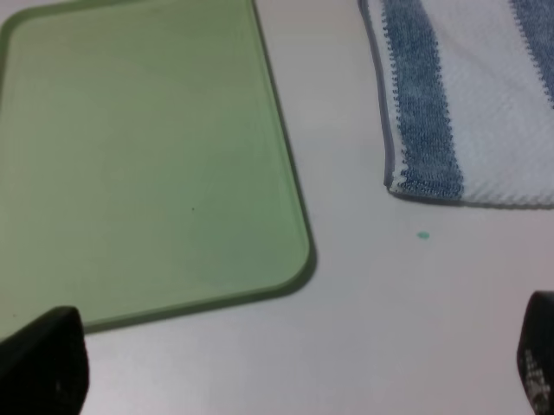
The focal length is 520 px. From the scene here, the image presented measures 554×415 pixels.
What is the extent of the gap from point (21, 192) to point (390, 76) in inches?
13.34

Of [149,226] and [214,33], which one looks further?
[214,33]

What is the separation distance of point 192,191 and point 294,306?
132 millimetres

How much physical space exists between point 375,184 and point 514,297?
134 mm

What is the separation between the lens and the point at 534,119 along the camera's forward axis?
45.4cm

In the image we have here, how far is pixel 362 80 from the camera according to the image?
49.6 centimetres

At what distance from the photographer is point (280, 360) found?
0.360 m

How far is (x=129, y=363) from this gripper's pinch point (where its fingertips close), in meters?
0.037

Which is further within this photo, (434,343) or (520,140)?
(520,140)

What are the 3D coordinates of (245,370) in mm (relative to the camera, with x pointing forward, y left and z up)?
(359, 24, -109)

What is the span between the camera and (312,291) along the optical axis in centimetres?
38.5

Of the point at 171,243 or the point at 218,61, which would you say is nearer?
the point at 171,243

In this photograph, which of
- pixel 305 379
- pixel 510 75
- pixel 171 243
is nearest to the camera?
pixel 305 379

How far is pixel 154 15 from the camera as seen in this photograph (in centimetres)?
55.9

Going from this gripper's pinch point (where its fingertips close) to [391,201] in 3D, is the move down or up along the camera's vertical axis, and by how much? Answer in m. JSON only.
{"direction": "up", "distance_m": 0.038}

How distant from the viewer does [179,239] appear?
413 millimetres

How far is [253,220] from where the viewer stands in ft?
1.370

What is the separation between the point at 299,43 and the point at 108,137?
0.208m

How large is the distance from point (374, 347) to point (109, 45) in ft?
1.301

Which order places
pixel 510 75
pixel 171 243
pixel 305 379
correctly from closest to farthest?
pixel 305 379 < pixel 171 243 < pixel 510 75

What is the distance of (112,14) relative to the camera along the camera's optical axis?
0.564 m

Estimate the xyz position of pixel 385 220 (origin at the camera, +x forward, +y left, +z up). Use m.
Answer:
(0.414, -0.082, -0.008)

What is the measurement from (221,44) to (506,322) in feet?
1.565

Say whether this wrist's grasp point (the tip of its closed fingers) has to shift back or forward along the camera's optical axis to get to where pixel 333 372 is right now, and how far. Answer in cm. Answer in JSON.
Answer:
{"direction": "forward", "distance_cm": 23.1}

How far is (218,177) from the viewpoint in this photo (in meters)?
0.442

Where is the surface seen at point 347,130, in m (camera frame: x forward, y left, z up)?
(0.465, -0.059, 0.072)

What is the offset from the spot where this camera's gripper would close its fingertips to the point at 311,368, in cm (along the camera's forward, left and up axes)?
(23.3, -1.7, -7.7)
